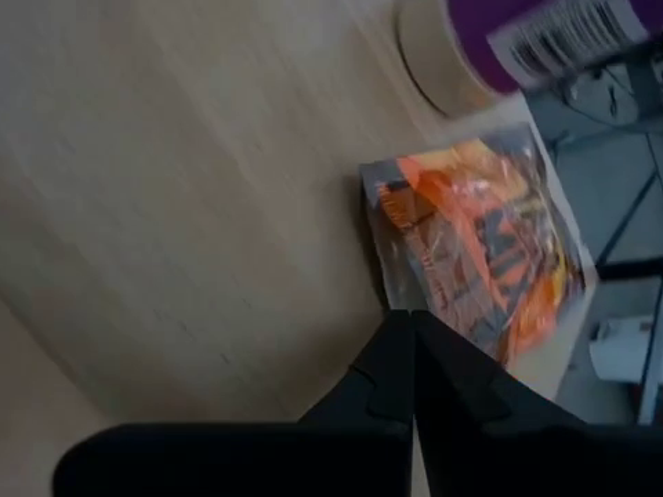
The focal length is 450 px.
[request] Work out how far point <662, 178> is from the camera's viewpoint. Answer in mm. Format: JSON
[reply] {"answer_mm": 3466}
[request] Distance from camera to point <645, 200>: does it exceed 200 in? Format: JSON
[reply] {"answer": false}
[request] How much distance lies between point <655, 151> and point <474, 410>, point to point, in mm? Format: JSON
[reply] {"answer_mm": 4391}
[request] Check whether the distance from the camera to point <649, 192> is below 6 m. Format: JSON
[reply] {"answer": true}
